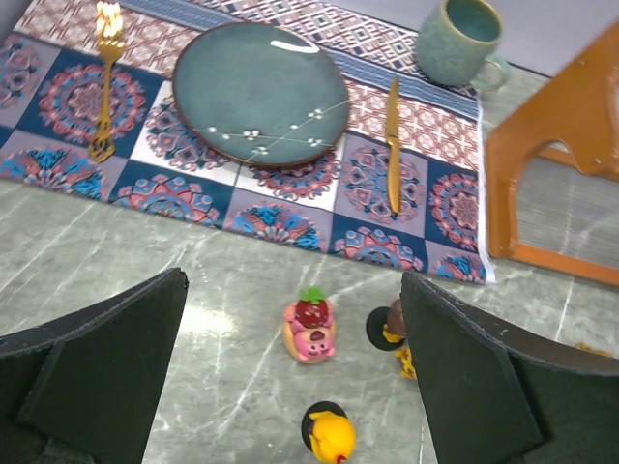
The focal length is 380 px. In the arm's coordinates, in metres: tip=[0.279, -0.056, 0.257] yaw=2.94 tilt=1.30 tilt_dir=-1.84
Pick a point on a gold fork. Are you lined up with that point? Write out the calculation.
Gold fork: pixel (102, 147)
Spot straight below the gripper: (239, 350)
Error right in the image ≈ -0.166 m
Error up in the image ≈ 0.202 m
Image right, in the arm's axes = (cos(yaw), sin(yaw)) = (cos(2.94), sin(2.94)) = (-0.980, 0.200)
Image up, in the arm's axes = (-sin(yaw), cos(yaw)) = (-0.200, -0.980)
Move = error right * image right + error up * image up = -0.166 * (-0.980, 0.200) + 0.202 * (-0.200, -0.980) = (0.122, -0.231) m
New position = tip + move = (0.279, -0.056) + (0.122, -0.231) = (0.401, -0.287) m
Distance to move = sqrt(0.122^2 + (-0.231)^2) = 0.261 m
Lined up (within 0.02 m)? 0.261 >= 0.02, so no
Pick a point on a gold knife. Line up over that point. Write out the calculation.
Gold knife: pixel (394, 181)
Spot straight below the gripper: (239, 350)
Error right in the image ≈ 0.172 m
Error up in the image ≈ 0.210 m
Image right, in the arm's axes = (cos(yaw), sin(yaw)) = (cos(2.94), sin(2.94)) = (-0.980, 0.200)
Image up, in the arm's axes = (-sin(yaw), cos(yaw)) = (-0.200, -0.980)
Move = error right * image right + error up * image up = 0.172 * (-0.980, 0.200) + 0.210 * (-0.200, -0.980) = (-0.211, -0.171) m
New position = tip + move = (0.279, -0.056) + (-0.211, -0.171) = (0.068, -0.227) m
Distance to move = sqrt((-0.211)^2 + (-0.171)^2) = 0.272 m
Already lined up (within 0.02 m)? 0.272 >= 0.02, so no
